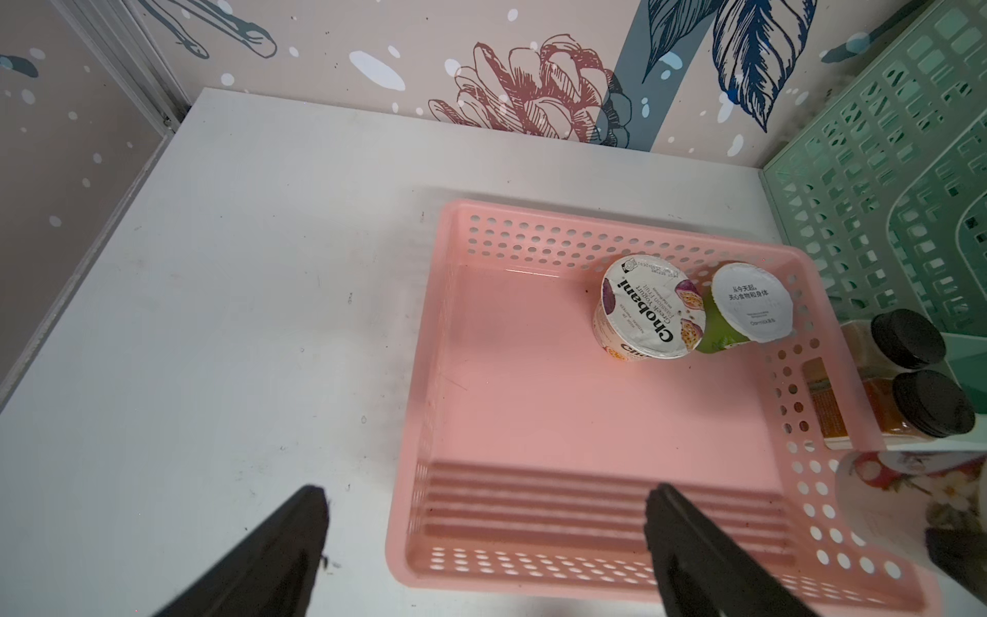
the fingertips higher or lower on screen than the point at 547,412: lower
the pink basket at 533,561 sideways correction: right 3 centimetres
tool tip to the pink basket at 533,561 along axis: 7 centimetres
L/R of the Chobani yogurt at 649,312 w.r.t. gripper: right
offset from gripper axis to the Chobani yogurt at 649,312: right 14 centimetres, down 6 centimetres
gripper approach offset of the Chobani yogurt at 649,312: 20 centimetres
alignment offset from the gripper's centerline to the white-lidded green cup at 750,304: right 23 centimetres, down 5 centimetres
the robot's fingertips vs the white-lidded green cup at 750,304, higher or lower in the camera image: lower
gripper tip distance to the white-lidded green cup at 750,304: 31 centimetres
